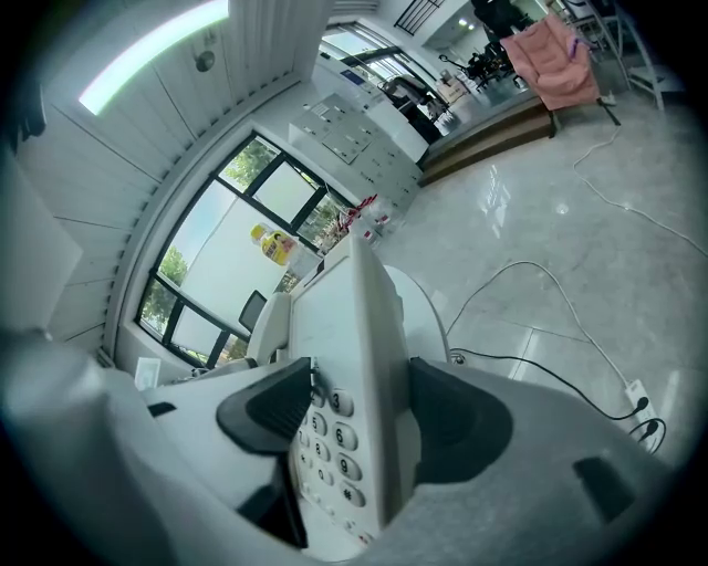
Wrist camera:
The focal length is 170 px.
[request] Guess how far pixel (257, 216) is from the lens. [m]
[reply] 2.196 metres.
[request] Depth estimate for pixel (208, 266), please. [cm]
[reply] 200.9 centimetres.
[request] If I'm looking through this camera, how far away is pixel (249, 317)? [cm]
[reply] Depth: 181.8 centimetres.
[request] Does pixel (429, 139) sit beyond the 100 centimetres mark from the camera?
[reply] yes
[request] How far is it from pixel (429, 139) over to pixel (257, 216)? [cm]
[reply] It comes to 301.7 centimetres.
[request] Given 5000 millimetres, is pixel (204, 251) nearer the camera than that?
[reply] yes
